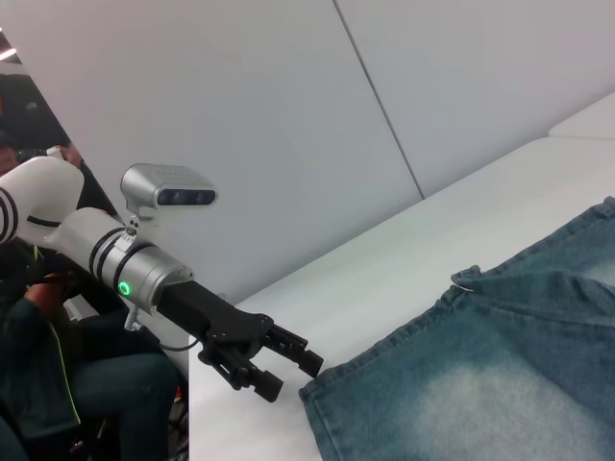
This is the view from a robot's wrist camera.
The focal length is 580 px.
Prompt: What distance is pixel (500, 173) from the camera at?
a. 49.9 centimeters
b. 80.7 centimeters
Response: b.

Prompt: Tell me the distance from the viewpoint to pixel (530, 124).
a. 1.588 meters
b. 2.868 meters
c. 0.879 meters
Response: c.

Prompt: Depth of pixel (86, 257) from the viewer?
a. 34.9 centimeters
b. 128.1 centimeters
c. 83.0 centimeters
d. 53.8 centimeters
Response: d.

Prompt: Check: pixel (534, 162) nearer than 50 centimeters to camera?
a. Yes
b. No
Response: b.

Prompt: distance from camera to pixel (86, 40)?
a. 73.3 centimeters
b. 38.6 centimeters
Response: a.

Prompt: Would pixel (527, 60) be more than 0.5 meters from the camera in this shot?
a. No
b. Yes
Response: b.

